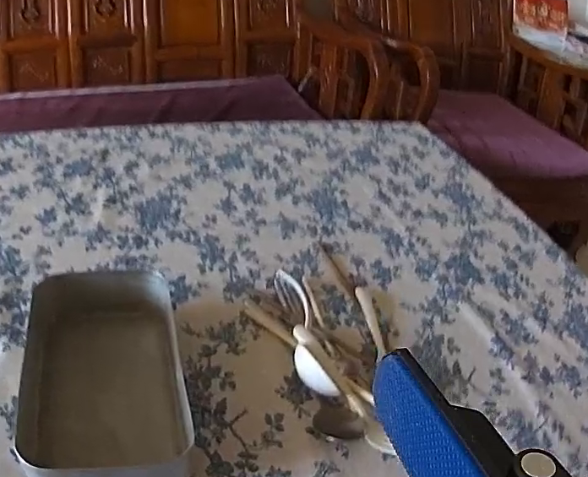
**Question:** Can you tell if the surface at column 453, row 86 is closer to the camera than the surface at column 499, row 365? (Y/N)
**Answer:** N

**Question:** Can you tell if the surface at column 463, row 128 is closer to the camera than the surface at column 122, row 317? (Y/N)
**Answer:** N

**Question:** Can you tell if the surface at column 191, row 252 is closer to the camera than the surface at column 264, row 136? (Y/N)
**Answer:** Y

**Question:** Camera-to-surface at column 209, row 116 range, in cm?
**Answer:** roughly 122.9 centimeters

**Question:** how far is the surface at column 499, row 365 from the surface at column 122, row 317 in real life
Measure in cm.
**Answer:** roughly 37.8 centimeters

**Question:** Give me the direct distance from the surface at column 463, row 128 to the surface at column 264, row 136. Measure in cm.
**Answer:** roughly 66.3 centimeters

